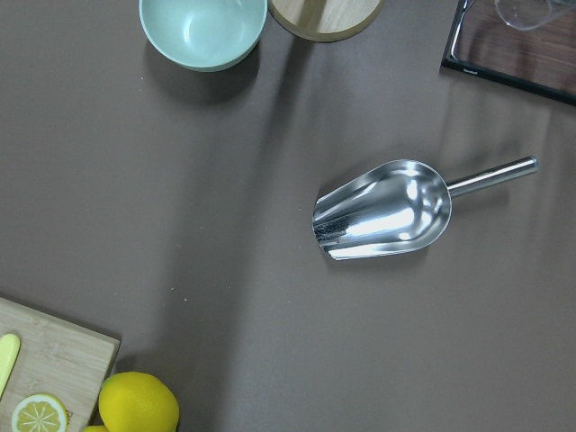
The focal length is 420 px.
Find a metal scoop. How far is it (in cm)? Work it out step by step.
Position in the image: (394, 209)
Edges: (421, 162), (431, 242)
Apparent size = sqrt((431 - 421)^2 + (242 - 162)^2) = 81 px
True size: about 8.6 cm
Distance = focal length * true size / apparent size = 420 * 8.6 / 81 = 44.6 cm
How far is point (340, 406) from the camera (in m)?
0.465
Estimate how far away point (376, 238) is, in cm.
45.7
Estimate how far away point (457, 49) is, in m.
0.485
